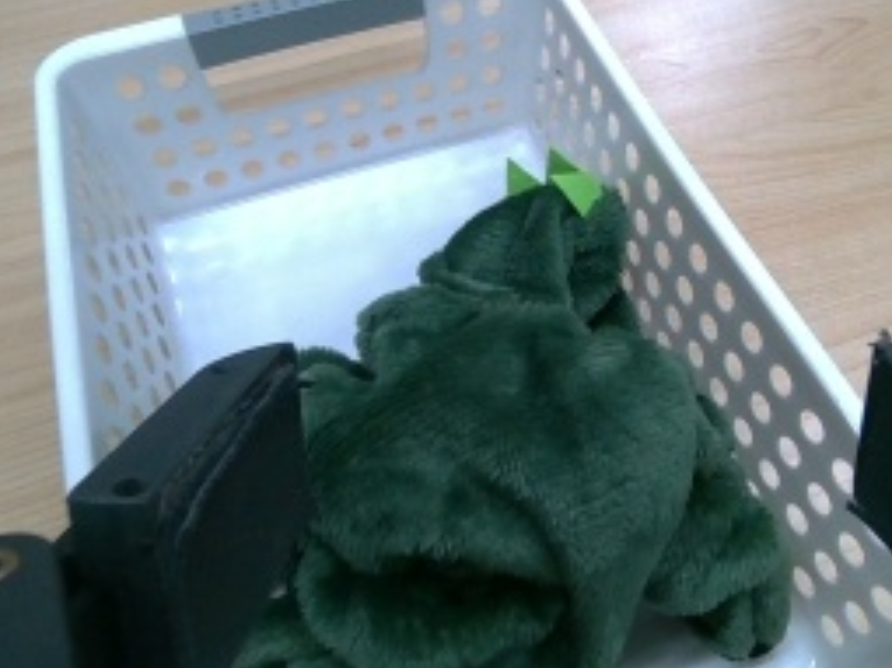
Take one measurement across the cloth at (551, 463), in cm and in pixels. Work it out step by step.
True span: about 10.0 cm
Endpoints: (293, 584), (702, 394)
Apparent span = sqrt((702 - 293)^2 + (584 - 394)^2) = 451 px
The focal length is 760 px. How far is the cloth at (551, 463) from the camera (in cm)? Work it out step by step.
Depth = focal length * true span / apparent span = 760 * 10.0 / 451 = 16.9 cm
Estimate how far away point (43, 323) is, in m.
0.274
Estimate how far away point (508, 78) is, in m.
0.299
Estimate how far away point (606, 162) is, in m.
0.254
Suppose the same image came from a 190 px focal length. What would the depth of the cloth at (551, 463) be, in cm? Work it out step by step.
Depth = focal length * true span / apparent span = 190 * 10.0 / 451 = 4.2 cm
